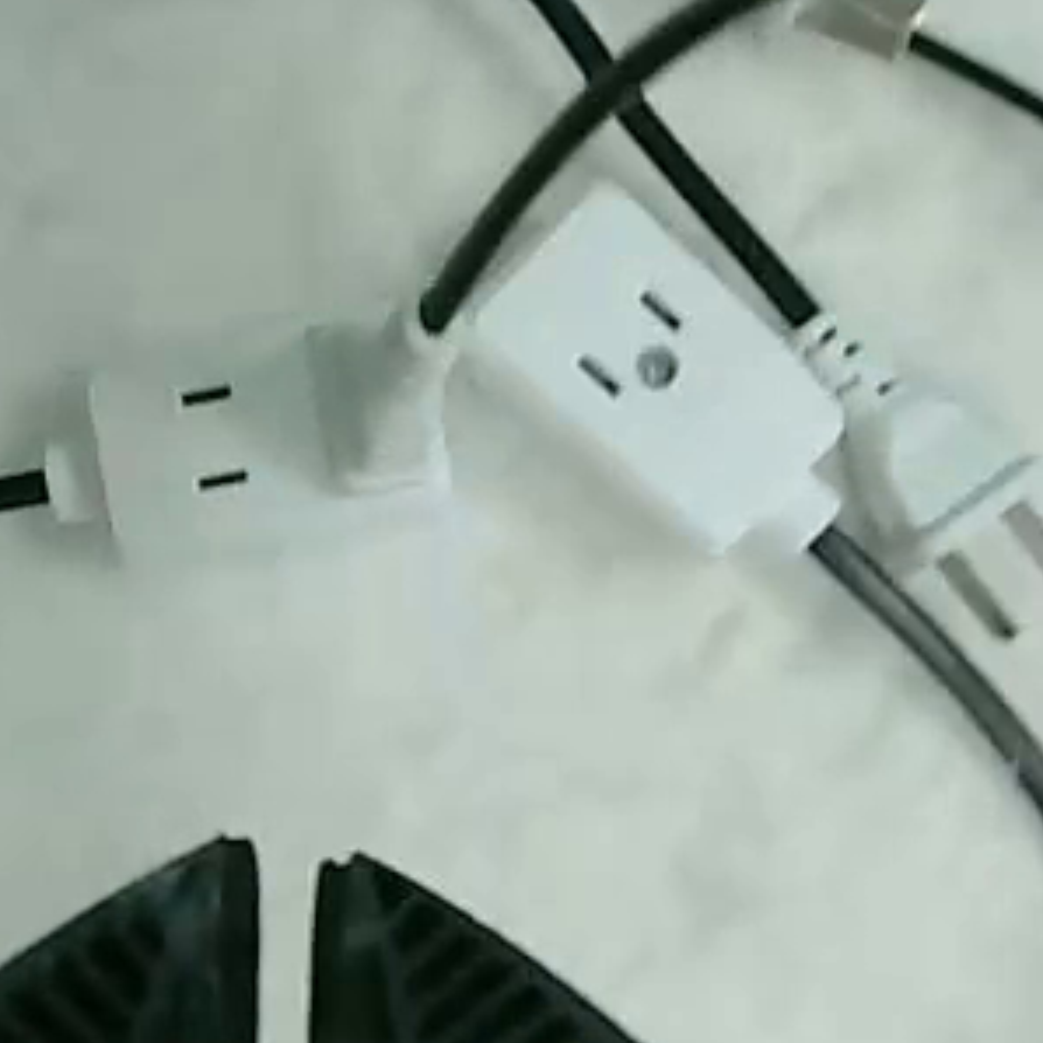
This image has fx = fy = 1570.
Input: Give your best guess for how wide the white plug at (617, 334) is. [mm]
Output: ~29 millimeters
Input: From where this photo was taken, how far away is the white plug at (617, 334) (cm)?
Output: ~21.0 centimeters
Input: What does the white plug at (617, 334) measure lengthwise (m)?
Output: ~0.054 meters
